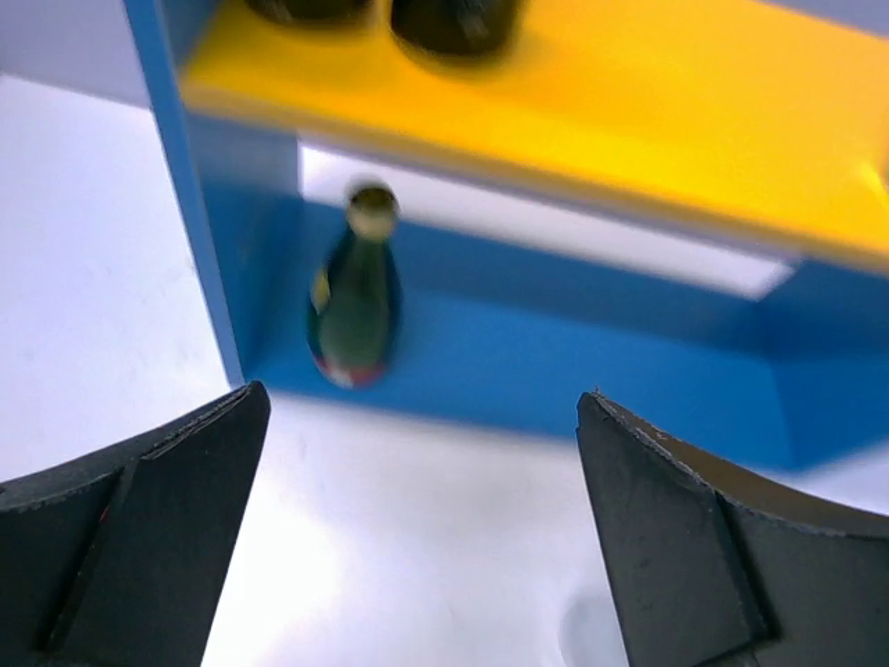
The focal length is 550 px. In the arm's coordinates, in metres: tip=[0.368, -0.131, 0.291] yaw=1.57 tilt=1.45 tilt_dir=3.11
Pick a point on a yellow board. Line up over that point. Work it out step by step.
Yellow board: pixel (625, 125)
Going straight down, the gripper lands at: (336, 568)
Offset right in the picture: about 0.087 m
Offset up in the picture: about 0.143 m
Picture right, in the arm's axes = (cos(yaw), sin(yaw)) = (cos(1.57), sin(1.57)) = (0.001, 1.000)
Picture up, in the arm's axes = (-sin(yaw), cos(yaw)) = (-1.000, 0.001)
Move = offset right * picture right + offset up * picture up = 0.087 * (0.001, 1.000) + 0.143 * (-1.000, 0.001) = (-0.143, 0.087) m
Target = tip + move = (0.368, -0.131) + (-0.143, 0.087) = (0.225, -0.044) m
Distance to move = sqrt((-0.143)^2 + 0.087^2) = 0.167 m
Lined up before moving (within 0.02 m)? 0.167 >= 0.02, so no
